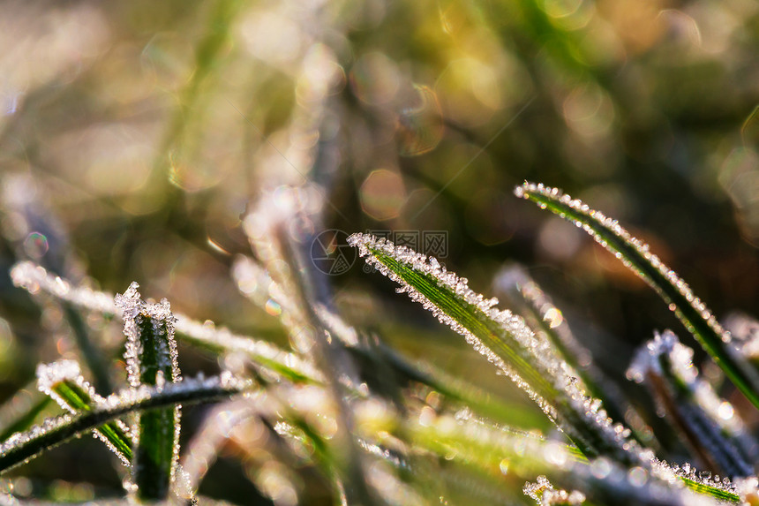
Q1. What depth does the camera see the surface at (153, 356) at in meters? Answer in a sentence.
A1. The surface at (153, 356) sits about 0.085 meters away.

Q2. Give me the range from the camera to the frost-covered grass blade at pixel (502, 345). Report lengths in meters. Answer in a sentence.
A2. I'd estimate 0.085 meters.

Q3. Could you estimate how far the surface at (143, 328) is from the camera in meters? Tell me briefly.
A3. About 0.085 meters.

